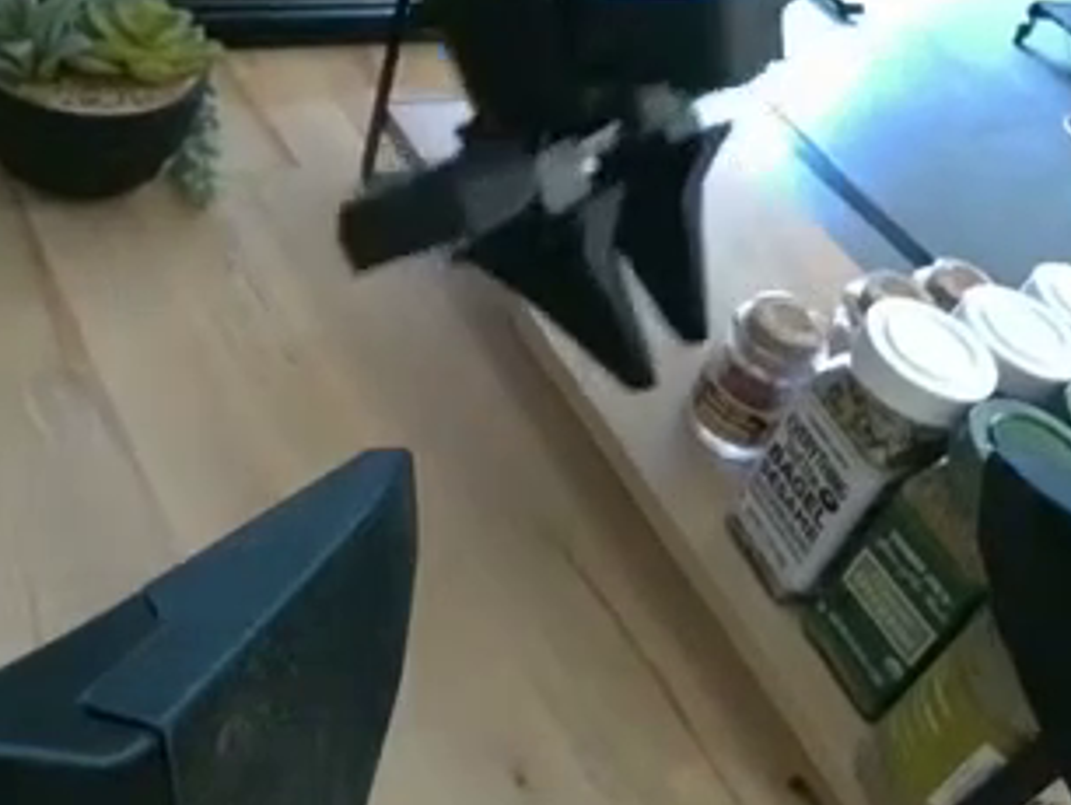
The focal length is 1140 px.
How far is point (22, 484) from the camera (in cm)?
38.9
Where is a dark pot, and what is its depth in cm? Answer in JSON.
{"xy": [75, 155], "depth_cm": 47.5}
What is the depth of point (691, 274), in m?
0.406
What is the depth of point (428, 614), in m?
0.403
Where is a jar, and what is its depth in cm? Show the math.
Pixel: (761, 365)
Edge pixels: (707, 442), (799, 306)
Apparent size = sqrt((799 - 707)^2 + (442 - 306)^2) = 164 px
Actual size: about 6.5 cm
Depth = focal length * actual size / apparent size = 1140 * 6.5 / 164 = 45.2 cm
